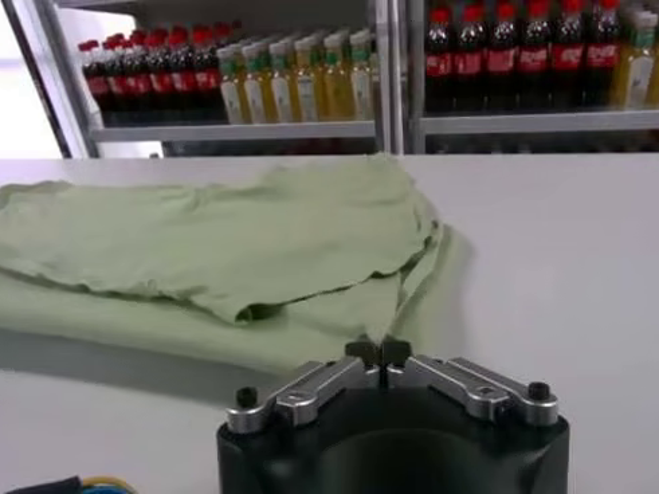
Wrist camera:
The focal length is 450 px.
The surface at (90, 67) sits one hundred thirty-three centimetres from the camera.
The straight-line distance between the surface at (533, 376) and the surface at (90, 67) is one hundred forty-six centimetres.
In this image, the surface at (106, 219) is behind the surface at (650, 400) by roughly thirty centimetres.
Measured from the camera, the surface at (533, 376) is twenty-five centimetres away.
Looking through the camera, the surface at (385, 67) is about ninety-seven centimetres away.
